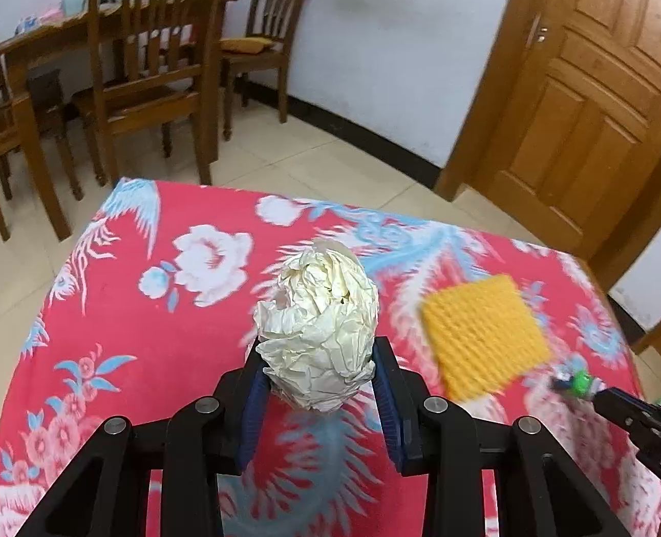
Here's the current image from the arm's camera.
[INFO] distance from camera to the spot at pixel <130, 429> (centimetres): 6
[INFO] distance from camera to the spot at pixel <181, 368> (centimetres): 16
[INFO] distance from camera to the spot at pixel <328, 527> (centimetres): 12
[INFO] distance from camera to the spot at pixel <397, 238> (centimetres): 27
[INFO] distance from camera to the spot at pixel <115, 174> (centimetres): 76
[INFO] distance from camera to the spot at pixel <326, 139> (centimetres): 157
